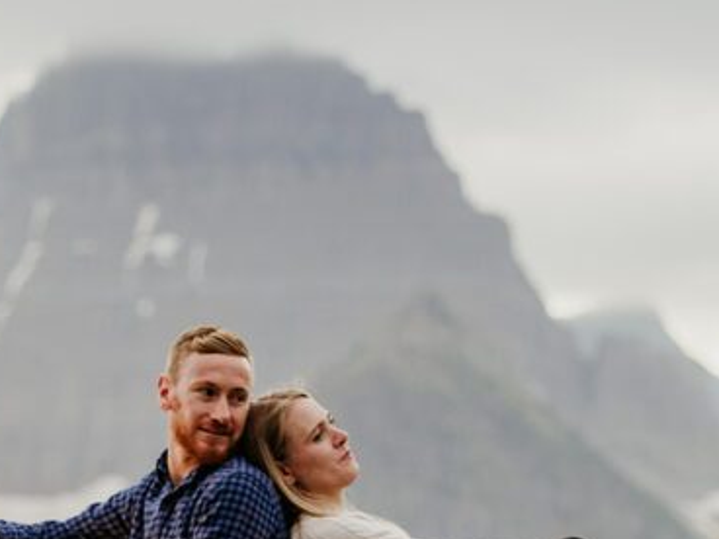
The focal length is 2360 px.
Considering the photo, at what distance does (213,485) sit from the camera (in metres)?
10.2

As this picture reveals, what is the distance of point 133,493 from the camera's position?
11395 millimetres

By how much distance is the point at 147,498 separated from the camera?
1096 centimetres

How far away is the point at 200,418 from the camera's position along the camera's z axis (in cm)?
1035

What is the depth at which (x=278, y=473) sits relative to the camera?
34.8 ft

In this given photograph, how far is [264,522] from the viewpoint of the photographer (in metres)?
10.2

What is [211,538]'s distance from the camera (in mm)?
10107

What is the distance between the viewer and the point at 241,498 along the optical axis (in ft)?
33.4
